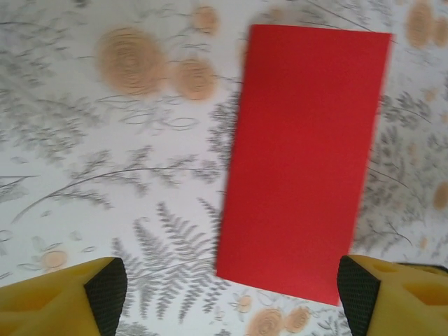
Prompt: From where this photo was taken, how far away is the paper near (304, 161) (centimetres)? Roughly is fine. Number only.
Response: 19

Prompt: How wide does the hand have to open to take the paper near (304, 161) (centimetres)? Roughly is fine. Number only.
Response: 9

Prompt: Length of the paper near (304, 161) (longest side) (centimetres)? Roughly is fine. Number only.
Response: 19

